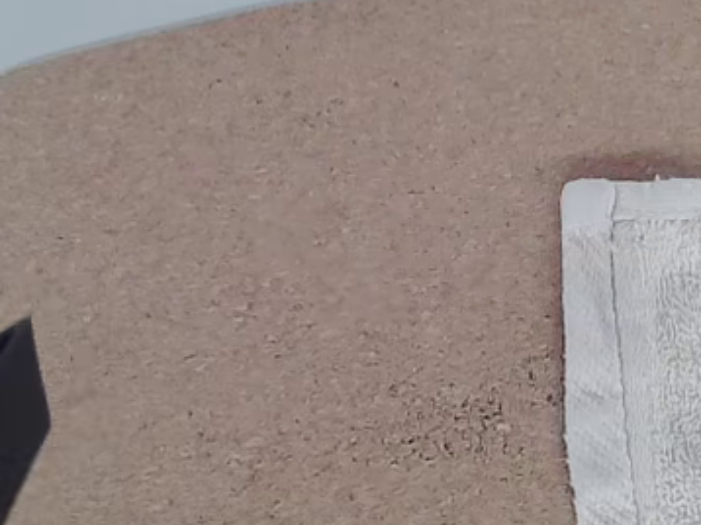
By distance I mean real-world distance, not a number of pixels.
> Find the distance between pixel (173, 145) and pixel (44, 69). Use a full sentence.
The real-world distance between pixel (173, 145) and pixel (44, 69) is approximately 1.8 in.
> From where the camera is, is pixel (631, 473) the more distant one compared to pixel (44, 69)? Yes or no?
no
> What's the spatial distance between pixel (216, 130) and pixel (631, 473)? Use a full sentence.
Pixel (216, 130) and pixel (631, 473) sit about 5.2 in from each other.
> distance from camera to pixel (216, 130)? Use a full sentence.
The image puts pixel (216, 130) at a depth of 10.6 in.
